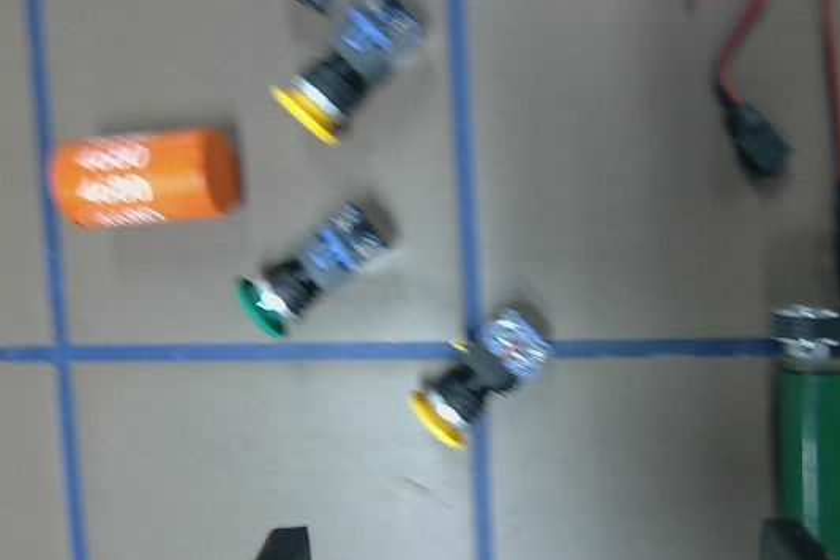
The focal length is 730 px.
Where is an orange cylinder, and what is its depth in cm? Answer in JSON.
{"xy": [139, 179], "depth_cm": 38.0}
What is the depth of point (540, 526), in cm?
40.5
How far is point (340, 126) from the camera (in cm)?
39.3
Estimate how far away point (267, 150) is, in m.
0.405
